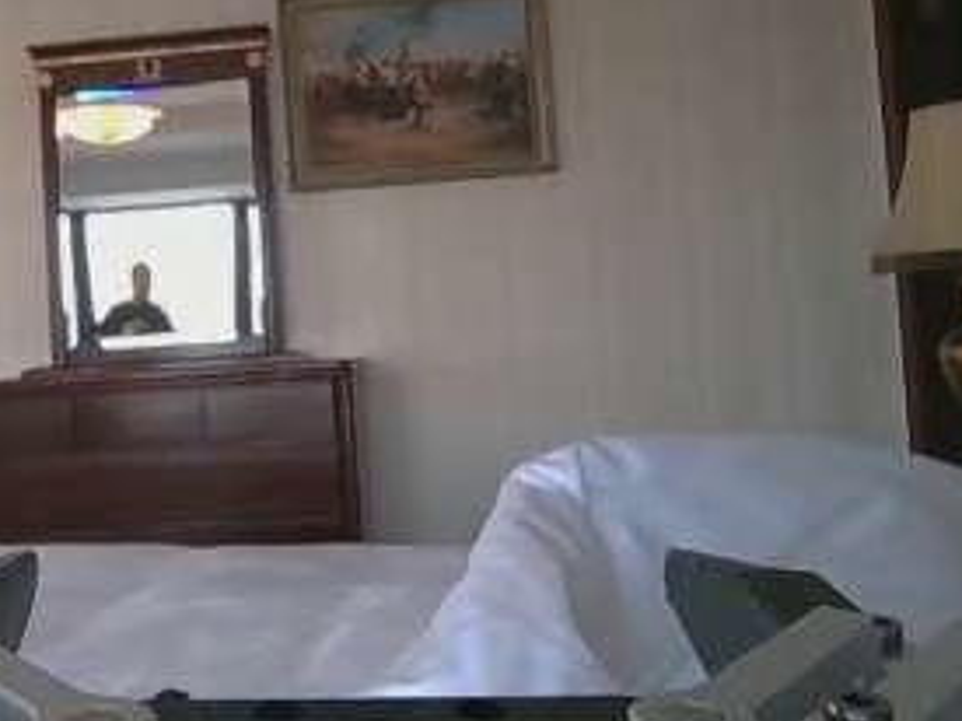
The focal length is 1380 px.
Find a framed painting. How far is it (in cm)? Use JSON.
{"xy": [418, 78], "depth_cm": 405.4}
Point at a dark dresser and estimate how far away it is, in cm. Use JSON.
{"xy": [176, 453], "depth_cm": 362.7}
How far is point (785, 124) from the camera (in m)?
3.935
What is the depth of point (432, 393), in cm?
401.6
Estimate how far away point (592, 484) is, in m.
0.877
